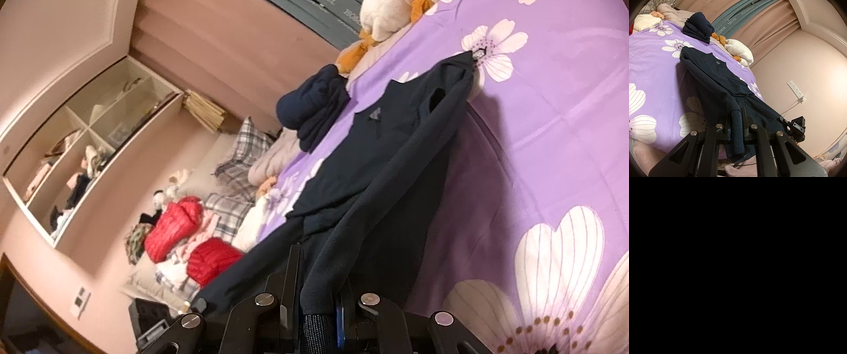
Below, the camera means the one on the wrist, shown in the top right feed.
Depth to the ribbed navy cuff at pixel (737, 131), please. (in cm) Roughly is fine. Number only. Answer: 8
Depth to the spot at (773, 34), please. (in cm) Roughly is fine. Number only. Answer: 137
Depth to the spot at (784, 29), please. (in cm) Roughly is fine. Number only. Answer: 127
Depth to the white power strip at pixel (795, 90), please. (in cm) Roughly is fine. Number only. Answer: 102
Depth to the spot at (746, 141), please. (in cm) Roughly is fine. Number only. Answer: 7
